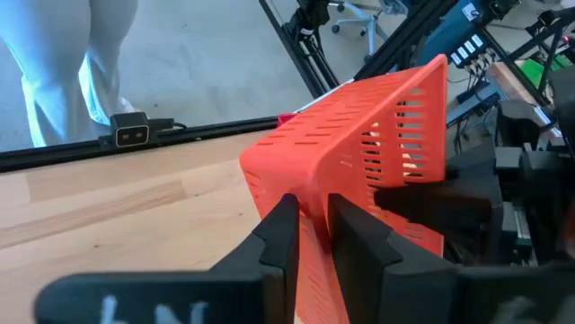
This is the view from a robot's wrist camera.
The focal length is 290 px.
Q1. What is the true 3D distance from pixel (x=252, y=141) to pixel (x=457, y=119)?
[A] 1.697 m
[B] 0.952 m
A1. A

Q2. Measured from the camera, is pixel (x=141, y=267) farther than pixel (x=457, y=119)?
[A] No
[B] Yes
A2. A

Q3. Need depth of pixel (x=90, y=93) from the camera.
[A] 0.472 m
[B] 0.934 m
A3. B

Q4. quick q: pixel (x=149, y=261) under 0.2 m from the cam?
[A] Yes
[B] No
A4. B

Q5. In terms of depth, which comes first from the camera: pixel (x=193, y=265) or pixel (x=252, y=141)?
[A] pixel (x=193, y=265)
[B] pixel (x=252, y=141)
A5. A

Q6. Distance, pixel (x=90, y=93) to pixel (x=193, y=265)?
[A] 0.820 m
[B] 0.499 m
[C] 1.346 m
A6. A

Q7. Please compute the straight-line distance between pixel (x=141, y=267) and pixel (x=149, y=261).
A7. 0.012 m

